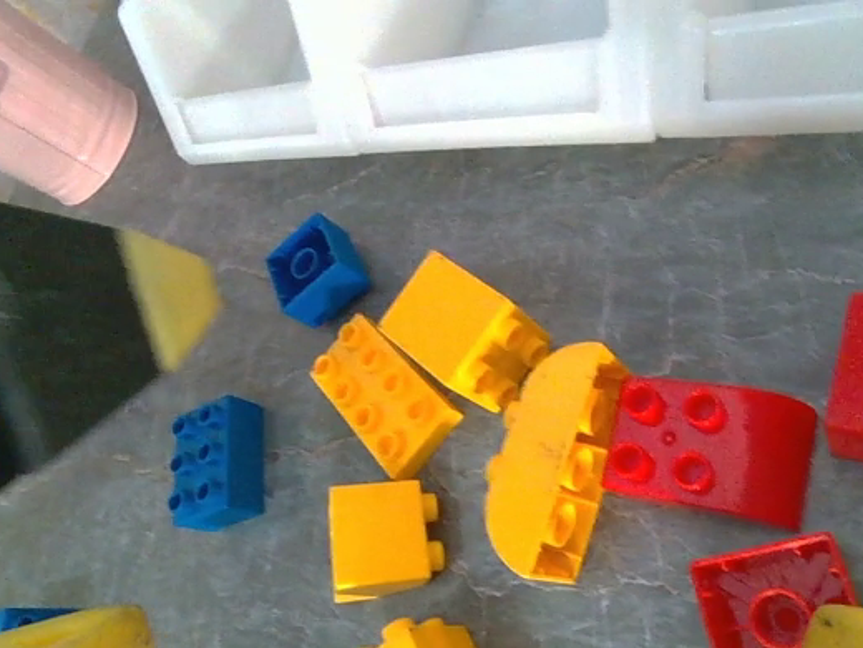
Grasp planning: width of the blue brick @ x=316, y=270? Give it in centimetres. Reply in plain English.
The blue brick @ x=316, y=270 is approximately 3.7 cm in width.

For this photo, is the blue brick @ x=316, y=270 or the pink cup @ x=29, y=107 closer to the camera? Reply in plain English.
Weighing the blue brick @ x=316, y=270 against the pink cup @ x=29, y=107 for camera distance, the nearer is the blue brick.

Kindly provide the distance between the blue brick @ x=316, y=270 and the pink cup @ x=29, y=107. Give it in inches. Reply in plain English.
A straight line from the blue brick @ x=316, y=270 to the pink cup @ x=29, y=107 would be 10.1 in long.

